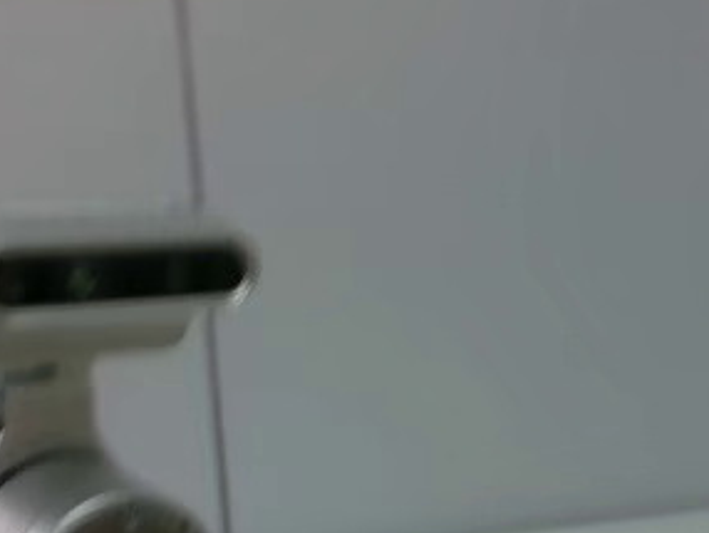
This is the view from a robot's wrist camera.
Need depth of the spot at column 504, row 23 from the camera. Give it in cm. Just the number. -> 92.1
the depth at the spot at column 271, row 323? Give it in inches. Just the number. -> 35.4
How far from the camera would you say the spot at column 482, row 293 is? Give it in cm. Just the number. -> 93.0
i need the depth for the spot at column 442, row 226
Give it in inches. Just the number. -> 36.3
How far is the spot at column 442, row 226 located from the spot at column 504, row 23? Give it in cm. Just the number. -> 12.8
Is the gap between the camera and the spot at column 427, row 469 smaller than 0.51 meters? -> no
